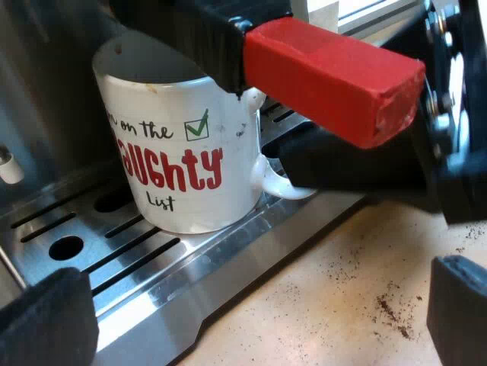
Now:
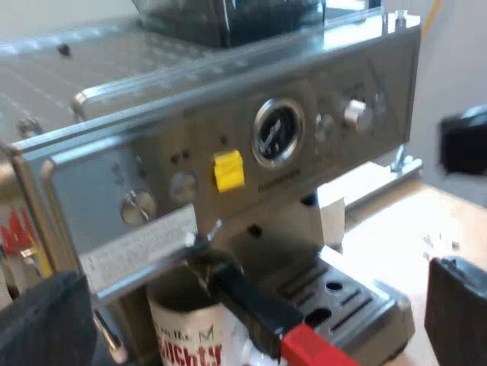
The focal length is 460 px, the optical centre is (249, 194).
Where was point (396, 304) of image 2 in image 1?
hidden
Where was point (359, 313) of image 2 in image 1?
hidden
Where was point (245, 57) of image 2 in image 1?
out of view
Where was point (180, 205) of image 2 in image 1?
out of view
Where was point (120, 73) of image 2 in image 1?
out of view
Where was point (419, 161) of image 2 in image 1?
out of view
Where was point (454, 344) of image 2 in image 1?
on the gripper
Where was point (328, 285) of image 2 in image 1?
hidden
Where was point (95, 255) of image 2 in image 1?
out of view
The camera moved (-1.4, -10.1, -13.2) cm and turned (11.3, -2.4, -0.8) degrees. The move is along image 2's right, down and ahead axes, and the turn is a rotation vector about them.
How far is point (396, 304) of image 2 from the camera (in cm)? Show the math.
Same point in image 1: hidden, so can't triangulate
Estimated depth ~ 47.0 cm
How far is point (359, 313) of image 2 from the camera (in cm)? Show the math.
Same point in image 1: hidden, so can't triangulate
Estimated depth ~ 46.1 cm
